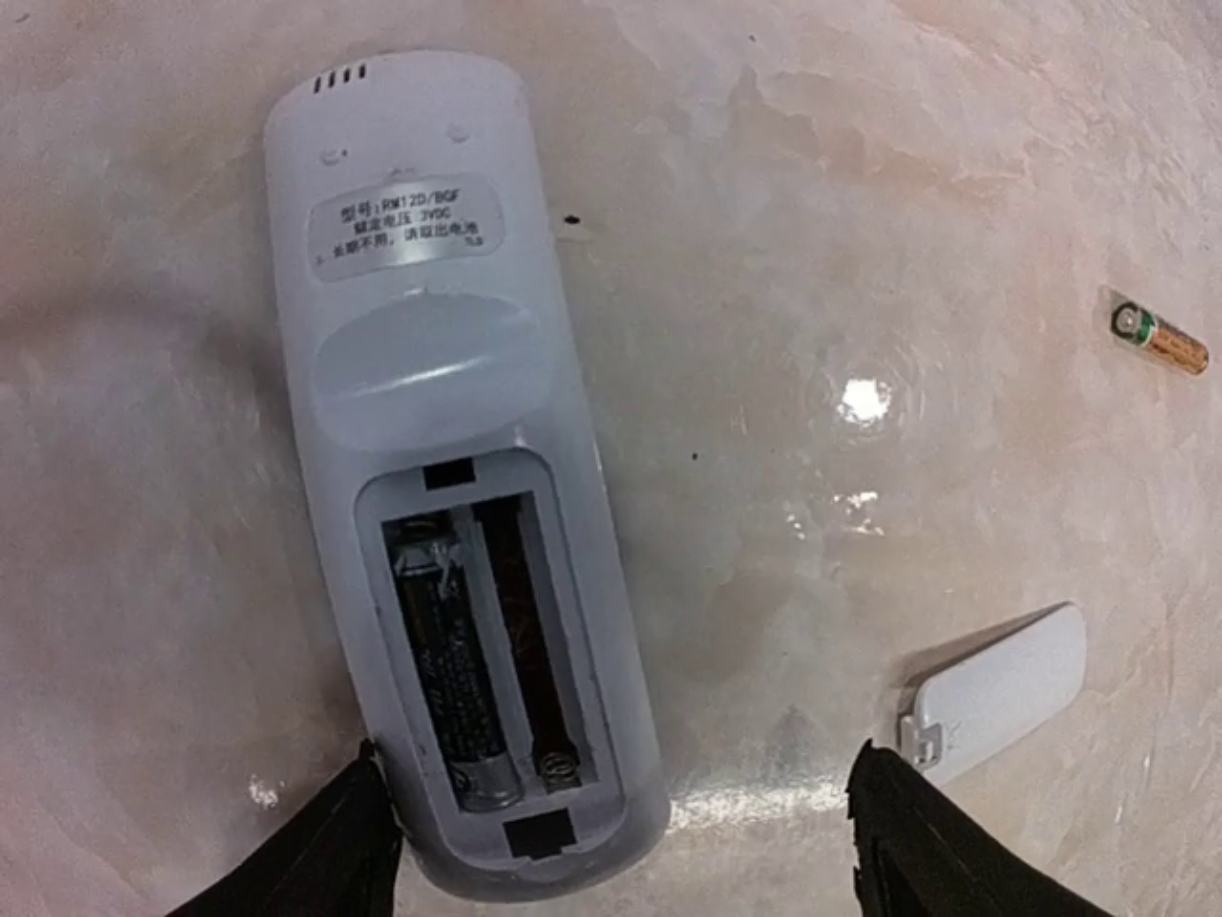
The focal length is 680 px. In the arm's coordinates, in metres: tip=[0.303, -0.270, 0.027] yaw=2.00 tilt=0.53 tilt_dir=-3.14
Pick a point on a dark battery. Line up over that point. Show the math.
Dark battery: pixel (426, 549)
Where the gripper would land: (621, 792)
Offset right in the image ≈ -0.026 m
Offset up in the image ≈ 0.038 m
Image right, in the arm's axes = (cos(yaw), sin(yaw)) = (cos(2.00), sin(2.00)) = (-0.416, 0.909)
Image up, in the arm's axes = (-sin(yaw), cos(yaw)) = (-0.909, -0.416)
Move = offset right * image right + offset up * image up = -0.026 * (-0.416, 0.909) + 0.038 * (-0.909, -0.416) = (-0.024, -0.039) m
Goal = tip + move = (0.303, -0.270) + (-0.024, -0.039) = (0.279, -0.309) m
Length of the move = sqrt((-0.024)^2 + (-0.039)^2) = 0.046 m
Already lined up (within 0.02 m)? 0.046 >= 0.02, so no
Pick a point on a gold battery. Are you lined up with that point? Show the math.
Gold battery: pixel (1135, 323)
Where the gripper would land: (621, 792)
Offset right in the image ≈ 0.152 m
Offset up in the image ≈ 0.085 m
Image right, in the arm's axes = (cos(yaw), sin(yaw)) = (cos(2.00), sin(2.00)) = (-0.416, 0.909)
Image up, in the arm's axes = (-sin(yaw), cos(yaw)) = (-0.909, -0.416)
Move = offset right * image right + offset up * image up = 0.152 * (-0.416, 0.909) + 0.085 * (-0.909, -0.416) = (-0.140, 0.103) m
Goal = tip + move = (0.303, -0.270) + (-0.140, 0.103) = (0.163, -0.167) m
Length of the move = sqrt((-0.140)^2 + 0.103^2) = 0.174 m
Lined up (within 0.02 m)? 0.174 >= 0.02, so no
